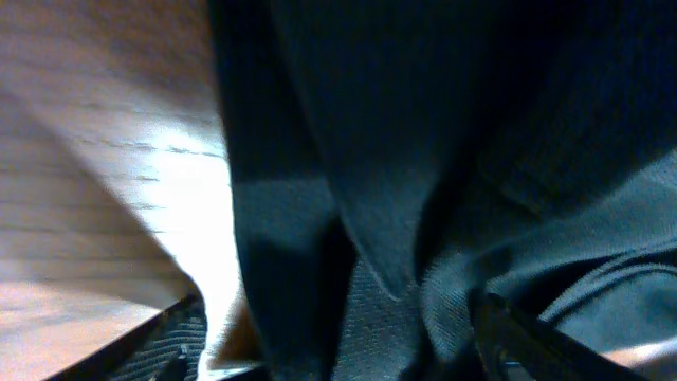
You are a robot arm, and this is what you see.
<question>How far is the black fabric @ (450, 127) laterally from where the fingertips are? (Unit: millimeters) Positive means right.</question>
<answer>24</answer>
<question>Up or down, in the image from the gripper's camera, to point the fingers at the black fabric @ (450, 127)?</question>
<answer>up</answer>
<question>Let me know the depth of the black fabric @ (450, 127). (Unit: millimeters)</question>
<answer>72</answer>
